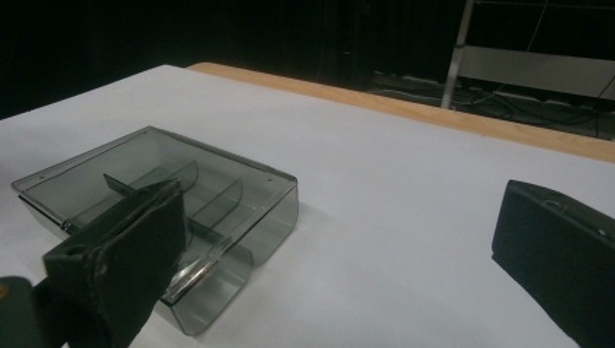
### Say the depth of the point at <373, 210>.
28.0 centimeters

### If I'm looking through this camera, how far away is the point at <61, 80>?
101.0 centimeters

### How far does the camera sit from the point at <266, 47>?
167.8 centimeters

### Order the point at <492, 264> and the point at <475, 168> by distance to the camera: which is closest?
the point at <492, 264>

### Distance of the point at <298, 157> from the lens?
35.1 centimeters

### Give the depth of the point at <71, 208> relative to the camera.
27.6 centimeters

